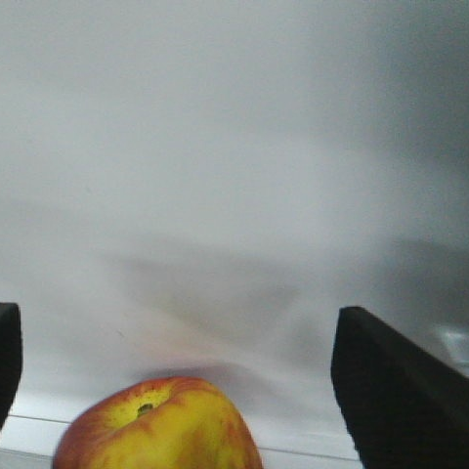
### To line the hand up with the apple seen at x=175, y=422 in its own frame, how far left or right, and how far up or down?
left by 0.002 meters, down by 0.053 meters

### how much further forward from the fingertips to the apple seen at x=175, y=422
0.028 meters

